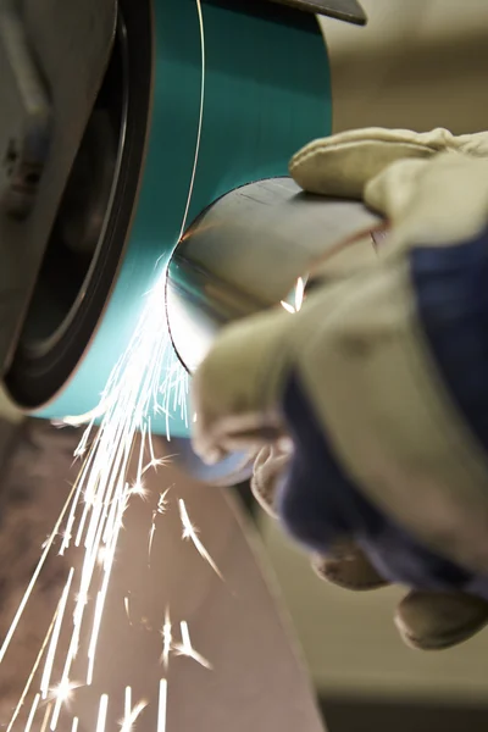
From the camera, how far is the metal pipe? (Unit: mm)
539 mm or so.
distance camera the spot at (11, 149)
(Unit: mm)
Depth: 717 mm.
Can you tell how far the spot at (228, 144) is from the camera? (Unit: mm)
698 mm, roughly.
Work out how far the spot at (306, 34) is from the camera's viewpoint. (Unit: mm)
I'd say 750 mm.
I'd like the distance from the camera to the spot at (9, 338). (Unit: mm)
Approximately 719 mm.
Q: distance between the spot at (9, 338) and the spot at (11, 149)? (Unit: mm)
My estimate is 109 mm.
